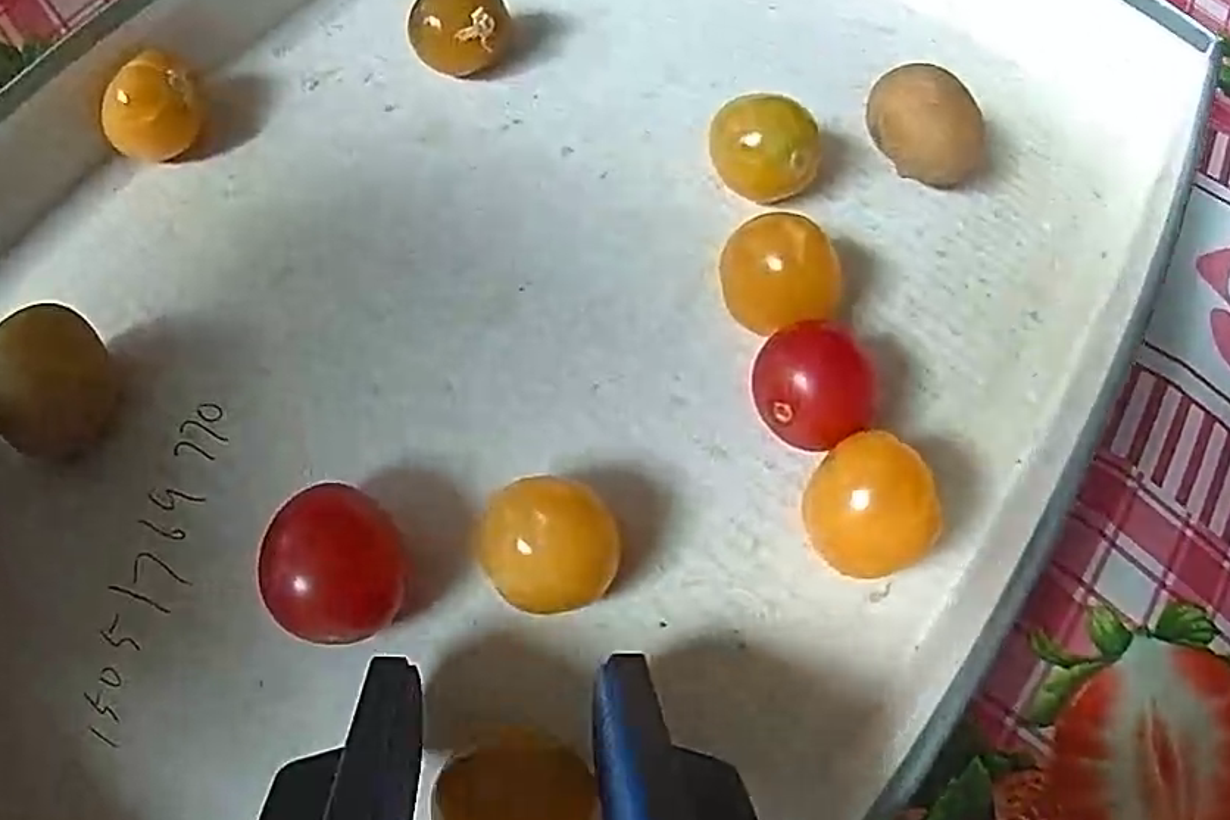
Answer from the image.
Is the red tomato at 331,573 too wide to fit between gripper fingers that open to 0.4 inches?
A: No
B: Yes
B
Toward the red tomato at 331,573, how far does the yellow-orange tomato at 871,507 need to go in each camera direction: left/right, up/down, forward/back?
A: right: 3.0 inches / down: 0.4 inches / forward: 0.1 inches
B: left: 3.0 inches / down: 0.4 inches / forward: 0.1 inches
B
